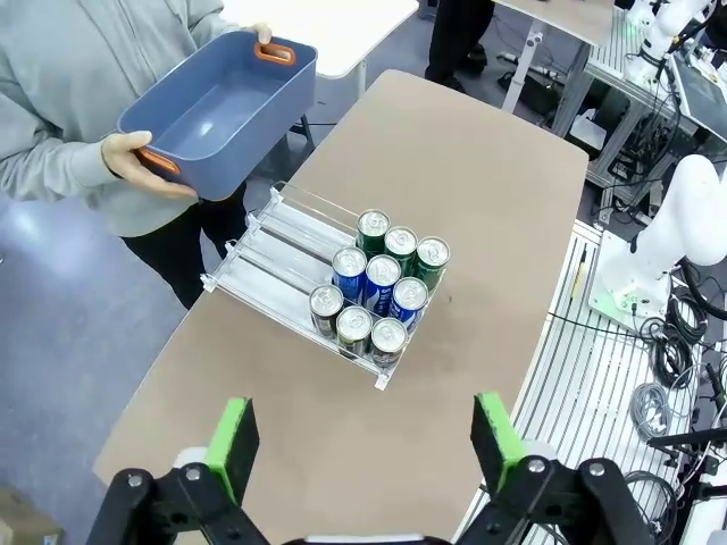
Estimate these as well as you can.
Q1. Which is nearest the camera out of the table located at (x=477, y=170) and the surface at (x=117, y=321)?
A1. The table located at (x=477, y=170).

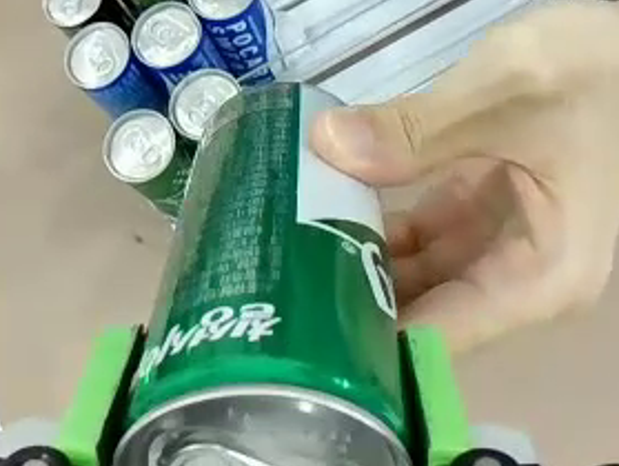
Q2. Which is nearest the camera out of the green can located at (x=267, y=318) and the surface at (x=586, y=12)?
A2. The green can located at (x=267, y=318).

